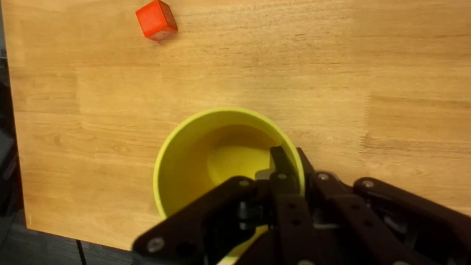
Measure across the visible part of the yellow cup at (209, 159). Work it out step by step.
True span ≈ 8.0 cm
Edges: (154, 169), (293, 145)
Span in pixels = sqrt((293 - 154)^2 + (169 - 145)^2) = 141 px
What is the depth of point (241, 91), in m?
0.356
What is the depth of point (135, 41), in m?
0.389
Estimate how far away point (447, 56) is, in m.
0.287
